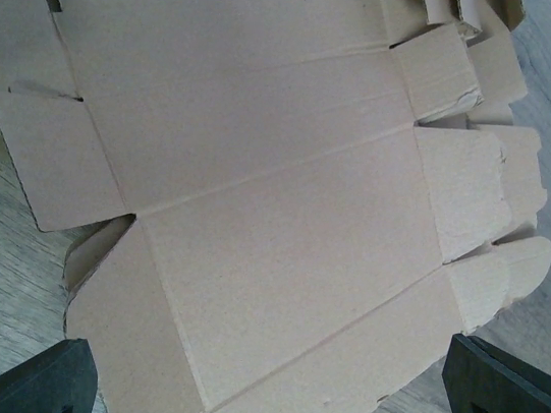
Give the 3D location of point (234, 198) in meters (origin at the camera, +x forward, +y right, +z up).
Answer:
(0.177, -0.018, 0.003)

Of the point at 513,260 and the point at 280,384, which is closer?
the point at 280,384

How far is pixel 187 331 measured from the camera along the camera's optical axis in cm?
16.4

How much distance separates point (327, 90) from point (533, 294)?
249mm

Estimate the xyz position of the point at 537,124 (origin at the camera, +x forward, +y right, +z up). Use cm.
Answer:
(33.8, 22.0, 6.9)

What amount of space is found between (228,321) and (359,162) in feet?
0.357

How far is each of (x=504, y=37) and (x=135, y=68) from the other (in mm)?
242

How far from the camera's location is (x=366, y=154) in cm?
22.1

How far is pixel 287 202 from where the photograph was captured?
192 millimetres

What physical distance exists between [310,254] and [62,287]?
0.113m

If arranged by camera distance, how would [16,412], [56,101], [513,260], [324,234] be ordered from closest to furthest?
[16,412], [56,101], [324,234], [513,260]

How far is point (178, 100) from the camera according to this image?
0.551ft

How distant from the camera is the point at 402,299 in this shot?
23.1 centimetres

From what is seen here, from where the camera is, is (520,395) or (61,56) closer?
(520,395)

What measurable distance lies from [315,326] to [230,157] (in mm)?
93

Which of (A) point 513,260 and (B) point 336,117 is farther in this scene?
(A) point 513,260

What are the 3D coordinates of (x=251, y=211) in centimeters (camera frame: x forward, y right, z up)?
(18.1, -1.1, -0.2)

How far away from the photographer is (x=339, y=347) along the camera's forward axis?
8.07 inches

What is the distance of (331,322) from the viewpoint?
0.666ft

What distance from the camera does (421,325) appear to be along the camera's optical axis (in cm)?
23.8

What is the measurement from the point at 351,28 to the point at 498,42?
0.115 metres

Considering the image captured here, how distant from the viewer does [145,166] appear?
15.7 centimetres

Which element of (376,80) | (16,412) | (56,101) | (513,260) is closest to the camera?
(16,412)
